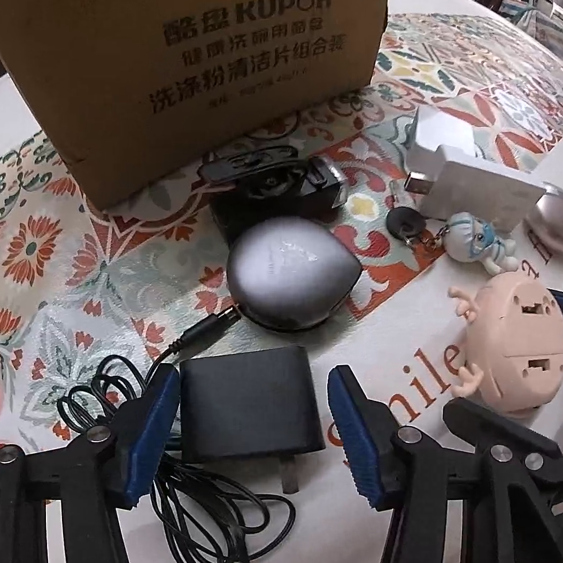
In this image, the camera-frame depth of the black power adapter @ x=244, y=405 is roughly 11.2 centimeters.
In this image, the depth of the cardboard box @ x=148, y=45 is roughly 10.6 centimeters.
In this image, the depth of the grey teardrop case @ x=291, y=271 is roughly 13.3 centimeters.
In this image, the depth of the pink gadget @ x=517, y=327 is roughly 10.7 centimeters.
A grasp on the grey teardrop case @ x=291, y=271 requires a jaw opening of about 5.1 centimeters.
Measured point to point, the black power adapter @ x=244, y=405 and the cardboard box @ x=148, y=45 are 15.0 centimeters apart.
